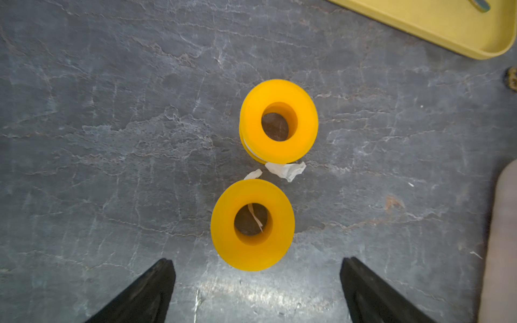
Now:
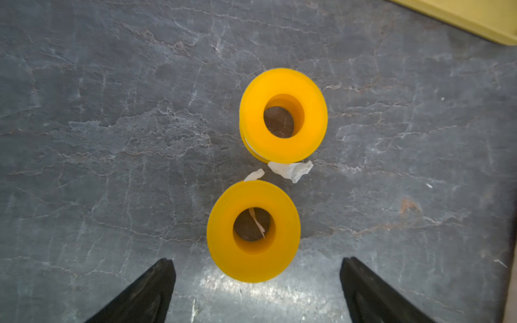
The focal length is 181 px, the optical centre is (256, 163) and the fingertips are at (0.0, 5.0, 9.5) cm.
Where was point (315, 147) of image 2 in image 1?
[308, 149]
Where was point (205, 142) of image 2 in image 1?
[208, 145]
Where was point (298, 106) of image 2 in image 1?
[292, 113]
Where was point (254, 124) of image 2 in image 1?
[253, 129]
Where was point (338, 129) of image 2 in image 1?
[328, 134]
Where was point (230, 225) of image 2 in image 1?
[231, 220]
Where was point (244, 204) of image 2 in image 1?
[244, 200]
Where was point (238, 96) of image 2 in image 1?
[238, 103]
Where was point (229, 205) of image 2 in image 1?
[230, 201]
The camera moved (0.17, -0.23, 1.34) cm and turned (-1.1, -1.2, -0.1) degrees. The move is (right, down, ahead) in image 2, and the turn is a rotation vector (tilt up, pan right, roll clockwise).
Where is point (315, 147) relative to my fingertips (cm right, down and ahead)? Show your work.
Match in image 1: (308, 149)
Lens distortion: small
Corrected for the turn = (308, 149) rotated by (1.1, 1.2, 0.1) degrees = (312, 145)
Shift in x = 312 - 315 = -3 px, too small to triangulate
Depth ≈ 11.7 cm
Right of the camera = (x - centre x) · depth / focal length = (315 - 256) · 11.7 / 181 = 3.8 cm
Down from the camera = (y - centre y) · depth / focal length = (147 - 163) · 11.7 / 181 = -1.0 cm
Offset = (right, down, depth) - fingertips = (3.8, -1.0, 11.7) - (0.0, 5.0, 9.5) = (3.8, -6.0, 2.2) cm
Between the fingers? no
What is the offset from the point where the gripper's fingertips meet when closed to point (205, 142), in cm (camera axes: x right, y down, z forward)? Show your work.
Match in image 1: (208, 145)
Lens distortion: small
Corrected for the turn = (208, 145) rotated by (1.1, 1.2, 0.1) degrees = (212, 142)
Shift in x = 212 - 205 = 7 px, too small to triangulate
Depth ≈ 13.4 cm
Right of the camera = (x - centre x) · depth / focal length = (205 - 256) · 13.4 / 181 = -3.8 cm
Down from the camera = (y - centre y) · depth / focal length = (142 - 163) · 13.4 / 181 = -1.6 cm
Offset = (right, down, depth) - fingertips = (-3.8, -1.6, 13.4) - (0.0, 5.0, 9.5) = (-3.8, -6.6, 3.9) cm
Between the fingers? no
